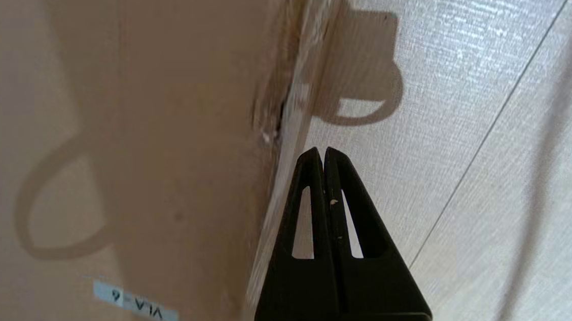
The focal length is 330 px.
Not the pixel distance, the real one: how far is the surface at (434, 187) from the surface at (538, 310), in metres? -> 0.157
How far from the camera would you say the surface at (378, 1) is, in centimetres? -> 18.9
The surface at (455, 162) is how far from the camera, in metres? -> 0.224
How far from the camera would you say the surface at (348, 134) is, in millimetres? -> 232
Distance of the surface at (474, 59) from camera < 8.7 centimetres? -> No.
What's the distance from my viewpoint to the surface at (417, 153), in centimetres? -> 22.8
